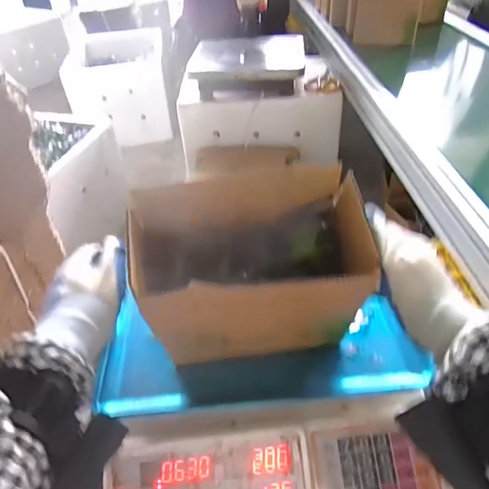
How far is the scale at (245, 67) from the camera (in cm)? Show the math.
Edge pixels: (185, 71), (304, 64)
True span ≈ 39.4 cm
Span in pixels = √((304 − 185)² + (71 − 64)²) = 119 px
Focal length ≈ 420 px
Depth = focal length × true span ÷ span in pixels = 420 × 39.4 ÷ 119 = 139.1 cm
